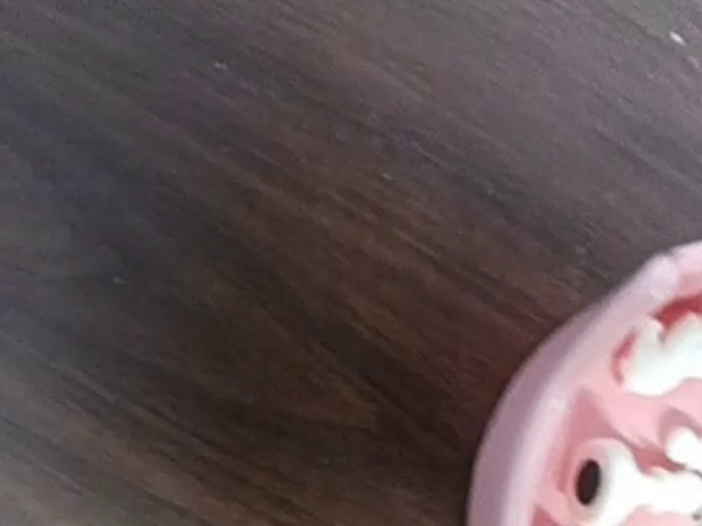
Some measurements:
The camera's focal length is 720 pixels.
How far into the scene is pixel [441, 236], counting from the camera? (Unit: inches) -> 6.8 in
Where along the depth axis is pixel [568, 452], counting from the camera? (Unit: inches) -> 6.0 in
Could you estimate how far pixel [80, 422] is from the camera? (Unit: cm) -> 15.9 cm
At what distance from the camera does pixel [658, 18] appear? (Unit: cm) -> 19.2 cm
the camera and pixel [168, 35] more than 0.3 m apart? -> No
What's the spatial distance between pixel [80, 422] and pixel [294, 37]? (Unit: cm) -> 11.1 cm
